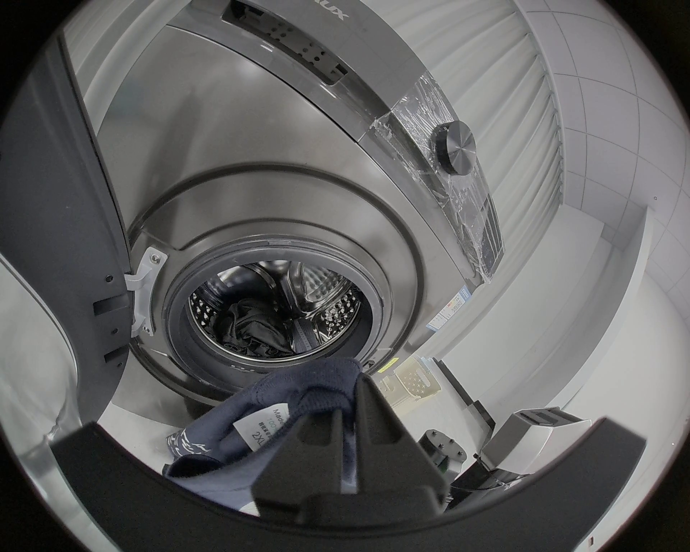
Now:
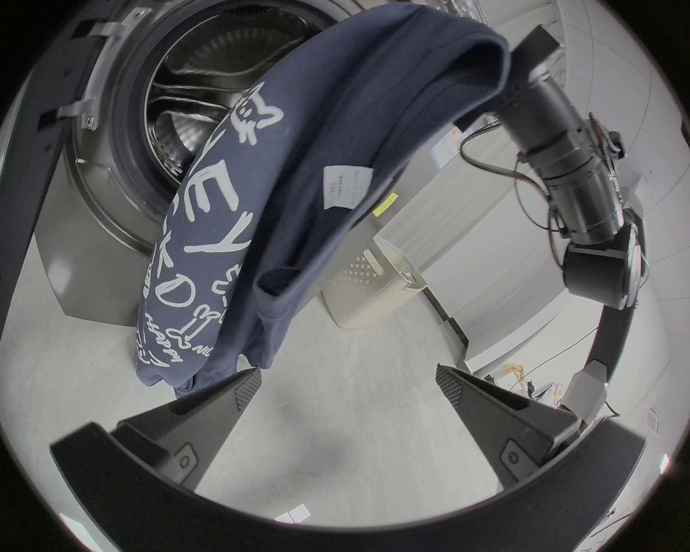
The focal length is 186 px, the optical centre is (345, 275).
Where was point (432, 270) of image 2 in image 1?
[452, 354]
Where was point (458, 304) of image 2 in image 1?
[482, 387]
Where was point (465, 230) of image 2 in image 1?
[484, 310]
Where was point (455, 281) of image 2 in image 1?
[477, 362]
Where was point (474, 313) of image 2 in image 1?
[499, 392]
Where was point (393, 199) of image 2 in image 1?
[395, 360]
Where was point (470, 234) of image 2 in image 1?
[489, 313]
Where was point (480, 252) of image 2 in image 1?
[501, 330]
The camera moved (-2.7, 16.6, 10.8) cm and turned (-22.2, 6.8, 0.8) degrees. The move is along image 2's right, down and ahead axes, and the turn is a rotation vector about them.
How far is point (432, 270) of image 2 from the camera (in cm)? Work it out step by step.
In image 1: (452, 354)
Lens distortion: too large to triangulate
Depth by eye ≈ 240.8 cm
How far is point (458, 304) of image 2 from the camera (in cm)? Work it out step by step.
In image 1: (482, 387)
Lens distortion: too large to triangulate
Depth by eye ≈ 219.1 cm
